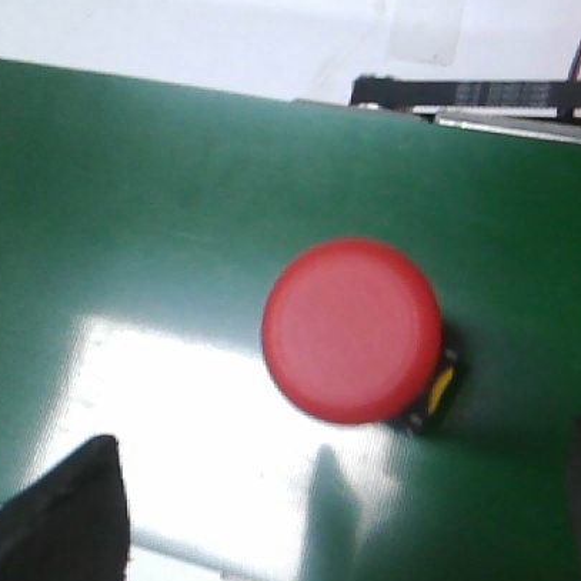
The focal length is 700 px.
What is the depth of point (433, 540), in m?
0.203
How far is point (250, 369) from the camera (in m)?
0.222
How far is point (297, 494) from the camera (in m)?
0.212
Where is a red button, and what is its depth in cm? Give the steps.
Pixel: (351, 326)
Edge pixels: (351, 239), (351, 423)
Span in pixels = 423 − 239 = 184 px
Physical span ≈ 3.5 cm
Distance from the camera = focal length × physical span ÷ span in pixels = 700 × 3.5 ÷ 184 = 13.3 cm
